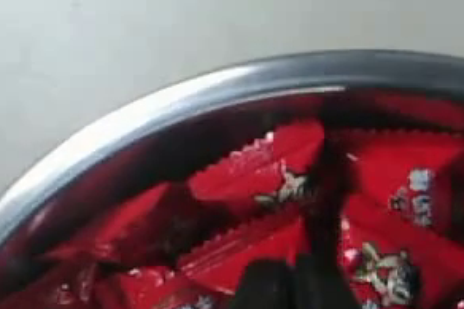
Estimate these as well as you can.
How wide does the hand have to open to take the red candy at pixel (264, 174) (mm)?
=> The estimated width of the red candy at pixel (264, 174) is 14 mm.
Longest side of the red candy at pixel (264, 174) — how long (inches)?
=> Along its longest axis, the red candy at pixel (264, 174) measures 1.1 in.
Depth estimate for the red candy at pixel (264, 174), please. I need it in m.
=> The range from the camera to the red candy at pixel (264, 174) is 0.165 m.
